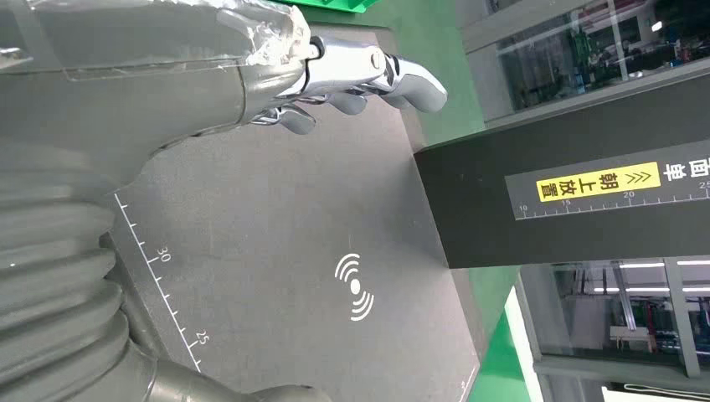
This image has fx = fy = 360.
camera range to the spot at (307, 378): 10 inches
